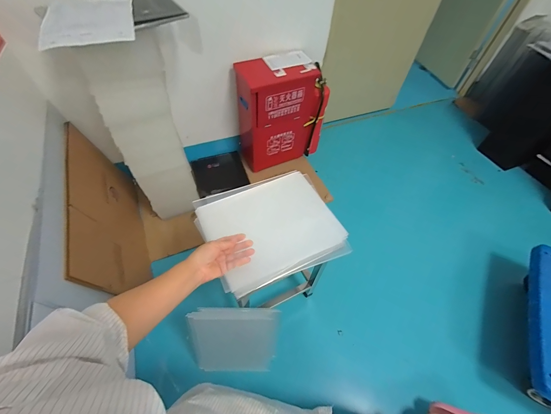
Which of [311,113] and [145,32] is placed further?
[311,113]

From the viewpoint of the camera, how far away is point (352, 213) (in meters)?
1.63

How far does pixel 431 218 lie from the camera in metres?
1.41

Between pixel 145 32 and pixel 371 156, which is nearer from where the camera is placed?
pixel 145 32

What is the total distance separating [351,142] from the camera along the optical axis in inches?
68.59

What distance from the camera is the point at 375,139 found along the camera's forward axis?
5.916ft

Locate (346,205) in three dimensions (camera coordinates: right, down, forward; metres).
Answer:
(0.461, -0.012, 1.645)

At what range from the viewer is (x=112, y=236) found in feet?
3.15

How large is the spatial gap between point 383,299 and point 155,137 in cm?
134.7

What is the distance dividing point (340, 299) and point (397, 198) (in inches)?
27.28

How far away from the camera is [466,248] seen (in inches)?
48.72

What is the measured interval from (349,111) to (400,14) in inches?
24.72

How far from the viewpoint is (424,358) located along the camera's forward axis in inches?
44.16

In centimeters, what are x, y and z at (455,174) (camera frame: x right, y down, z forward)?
(118.9, -21.4, 167.9)

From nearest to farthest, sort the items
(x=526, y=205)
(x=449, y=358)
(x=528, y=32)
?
(x=449, y=358) → (x=526, y=205) → (x=528, y=32)

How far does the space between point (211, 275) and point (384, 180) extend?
55.17 inches

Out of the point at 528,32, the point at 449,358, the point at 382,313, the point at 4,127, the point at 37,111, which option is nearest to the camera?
the point at 4,127

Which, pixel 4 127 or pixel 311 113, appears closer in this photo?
pixel 4 127

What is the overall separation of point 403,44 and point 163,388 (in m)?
2.23

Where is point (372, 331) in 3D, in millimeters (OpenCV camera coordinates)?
(503, 642, 1311)

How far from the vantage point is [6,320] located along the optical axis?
53.3cm

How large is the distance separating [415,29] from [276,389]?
2.23 meters

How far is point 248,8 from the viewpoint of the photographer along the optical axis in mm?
1273
